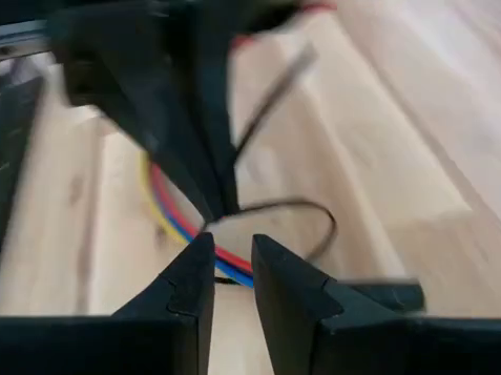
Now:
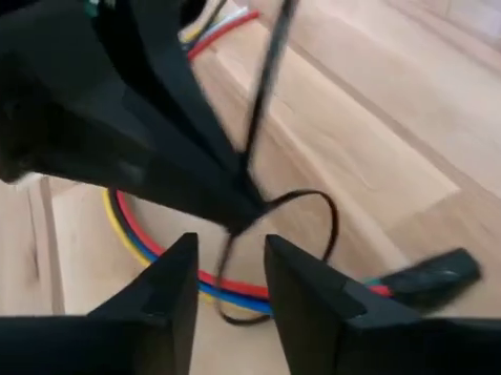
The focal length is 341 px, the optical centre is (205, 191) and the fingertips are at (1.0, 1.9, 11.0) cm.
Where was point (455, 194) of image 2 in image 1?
[461, 211]
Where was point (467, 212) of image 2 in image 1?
[468, 231]
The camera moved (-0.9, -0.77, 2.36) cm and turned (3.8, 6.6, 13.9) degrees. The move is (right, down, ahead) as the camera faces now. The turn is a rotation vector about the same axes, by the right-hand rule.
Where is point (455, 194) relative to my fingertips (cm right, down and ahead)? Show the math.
In image 1: (461, 211)
Lens distortion: small
Corrected for the turn = (461, 211) rotated by (-3.8, -6.6, -13.9) degrees = (405, 178)
Disparity in x = 405 - 455 = -50 px
Pixels from centre = 405 - 205 = 200 px
Depth = (focal length × move right - pixels from centre × move ahead) / disparity = (341 × (-0.9) - 200 × 2.36) / (-50) = (-306.9 - 472) / (-50) = -778.9 / (-50) = 15.6 cm
Right of the camera ≈ 11.6 cm
Down from the camera ≈ 0.1 cm
Offset = (right, down, depth) - fingertips = (11.6, 0.1, 15.6) - (1.0, 1.9, 11.0) = (10.6, -1.8, 4.6) cm
Would the fingertips close on that exact spot? no
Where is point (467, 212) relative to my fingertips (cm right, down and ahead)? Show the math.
In image 1: (468, 231)
Lens distortion: small
Corrected for the turn = (468, 231) rotated by (-3.8, -6.6, -13.9) degrees = (416, 195)
Disparity in x = 416 - 467 = -51 px
Pixels from centre = 416 - 205 = 211 px
Depth = (focal length × move right - pixels from centre × move ahead) / disparity = (341 × (-0.9) - 211 × 2.36) / (-51) = (-306.9 - 497.96) / (-51) = -804.86 / (-51) = 15.8 cm
Right of the camera ≈ 12.3 cm
Down from the camera ≈ 1.0 cm
Offset = (right, down, depth) - fingertips = (12.3, 1.0, 15.8) - (1.0, 1.9, 11.0) = (11.3, -0.9, 4.8) cm
Would the fingertips close on that exact spot? no
